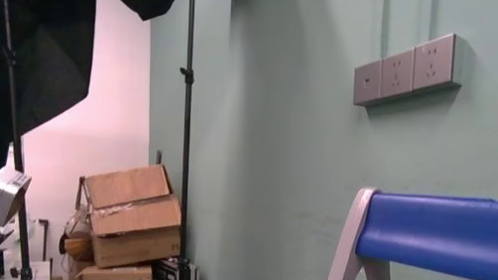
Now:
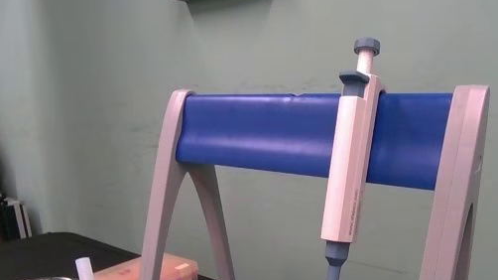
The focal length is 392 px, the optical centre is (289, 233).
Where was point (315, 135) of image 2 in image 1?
out of view
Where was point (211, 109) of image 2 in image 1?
[398, 208]
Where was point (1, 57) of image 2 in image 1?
[208, 151]
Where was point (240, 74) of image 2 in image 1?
[411, 171]
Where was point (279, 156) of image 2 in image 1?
[472, 262]
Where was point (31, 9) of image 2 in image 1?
[237, 116]
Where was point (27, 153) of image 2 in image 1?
[210, 227]
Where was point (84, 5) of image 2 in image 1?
[278, 111]
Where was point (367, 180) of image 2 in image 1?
out of view
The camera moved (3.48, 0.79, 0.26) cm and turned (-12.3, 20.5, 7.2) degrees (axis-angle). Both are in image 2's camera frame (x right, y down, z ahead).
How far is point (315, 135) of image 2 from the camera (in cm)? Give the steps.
In image 1: out of view, so can't triangulate
Estimated depth ~ 32.0 cm
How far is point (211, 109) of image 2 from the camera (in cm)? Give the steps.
In image 1: (398, 208)
Lens distortion: small
Corrected for the turn = (398, 208) rotated by (12.3, -20.5, -7.2) degrees = (247, 118)
Parallax in x = 247 - 211 = 36 px
Pixels from centre = 247 - 289 = -42 px
Depth = (focal length * move right - pixels from centre * move ahead) / parallax = (392 * 3.48 - (-42) * 0.26) / 36 = (1364.16 - (-10.92)) / 36 = 1375.08 / 36 = 38.2 cm
